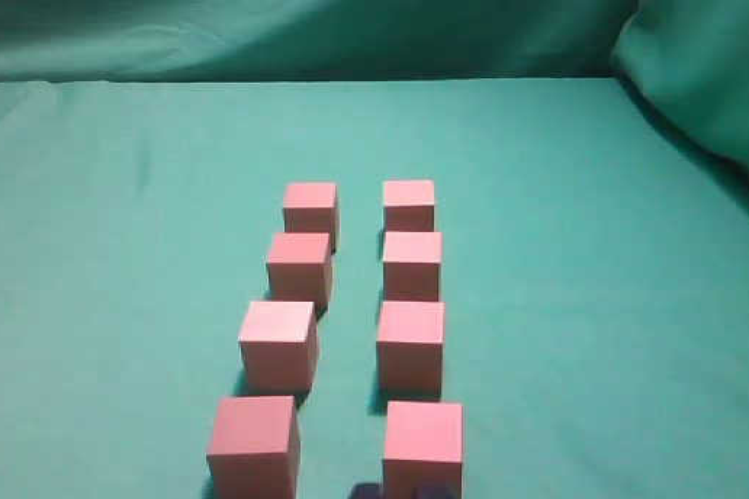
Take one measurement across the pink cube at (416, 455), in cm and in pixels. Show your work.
Real size ≈ 2.9 cm
Opposite edges: (383, 455), (462, 455)
Apparent size = 462 − 383 = 79 px
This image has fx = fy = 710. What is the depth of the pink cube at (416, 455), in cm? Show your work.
Depth = focal length × real size / apparent size = 710 × 2.9 / 79 = 26.1 cm
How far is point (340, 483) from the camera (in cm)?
28.8
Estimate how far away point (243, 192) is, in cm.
49.9
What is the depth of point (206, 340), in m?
0.36
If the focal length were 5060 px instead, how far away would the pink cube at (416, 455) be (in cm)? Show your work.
Depth = focal length × real size / apparent size = 5060 × 2.9 / 79 = 185.7 cm
